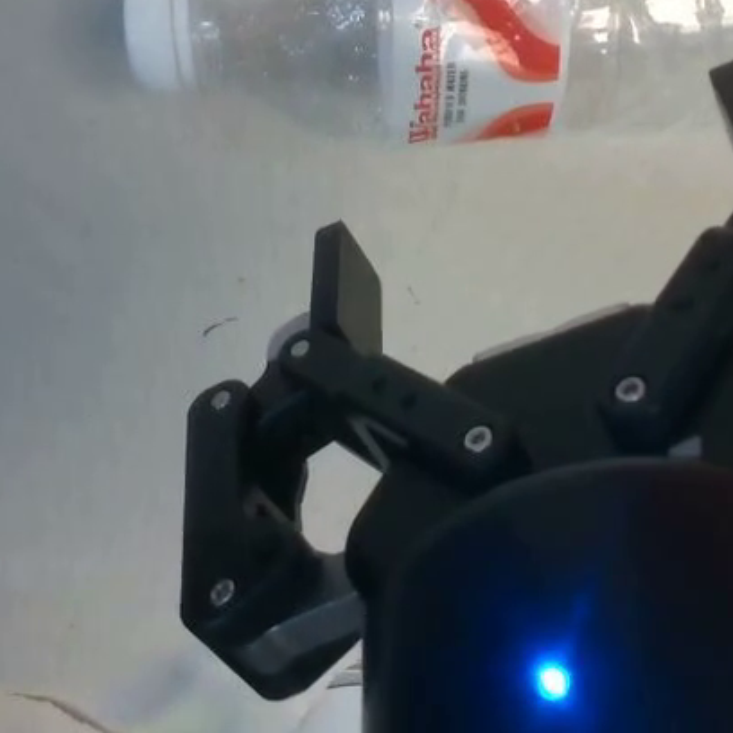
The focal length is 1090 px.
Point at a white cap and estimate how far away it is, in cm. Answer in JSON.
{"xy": [158, 42], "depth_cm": 30.3}
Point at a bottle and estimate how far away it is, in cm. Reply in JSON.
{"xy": [415, 18], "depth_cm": 29.0}
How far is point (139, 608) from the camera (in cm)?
54.8
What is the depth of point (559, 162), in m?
0.40
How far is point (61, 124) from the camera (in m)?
0.37
